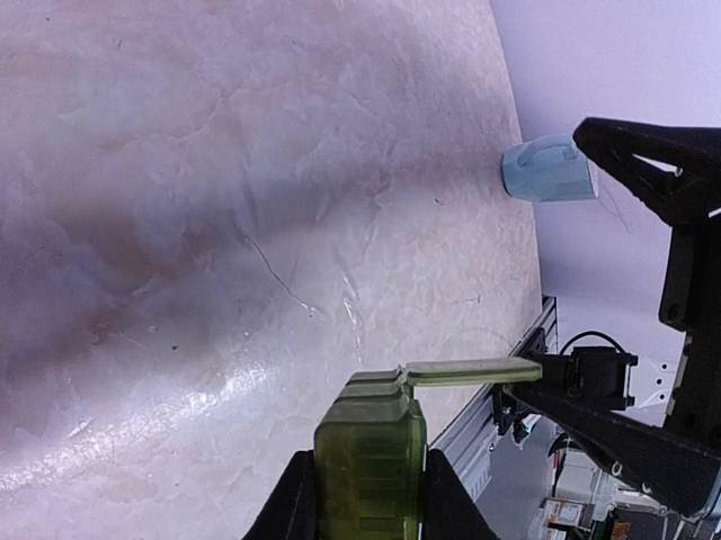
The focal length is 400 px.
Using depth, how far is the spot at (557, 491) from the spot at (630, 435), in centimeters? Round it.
~81 cm
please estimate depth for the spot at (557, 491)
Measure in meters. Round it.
~0.70 m
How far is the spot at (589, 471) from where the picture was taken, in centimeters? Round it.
~70 cm
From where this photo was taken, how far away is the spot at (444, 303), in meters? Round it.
~0.34 m
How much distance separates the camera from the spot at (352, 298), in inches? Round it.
~10 in
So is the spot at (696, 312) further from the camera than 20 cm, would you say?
no
